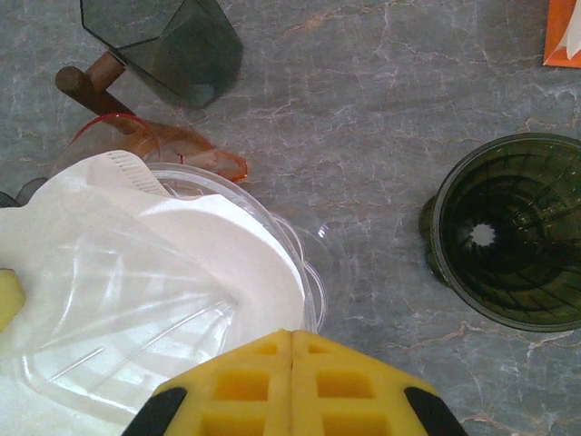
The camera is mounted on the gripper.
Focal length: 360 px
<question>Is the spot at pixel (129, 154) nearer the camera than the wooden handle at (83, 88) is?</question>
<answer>yes</answer>
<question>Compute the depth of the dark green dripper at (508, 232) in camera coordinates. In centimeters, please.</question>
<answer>25.6 centimeters</answer>
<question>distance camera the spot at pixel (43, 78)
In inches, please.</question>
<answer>13.9 inches</answer>
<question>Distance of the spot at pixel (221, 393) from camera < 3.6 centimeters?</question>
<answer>no</answer>
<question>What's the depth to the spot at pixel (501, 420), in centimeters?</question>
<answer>25.4 centimeters</answer>
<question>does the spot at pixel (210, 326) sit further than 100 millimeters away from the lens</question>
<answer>yes</answer>
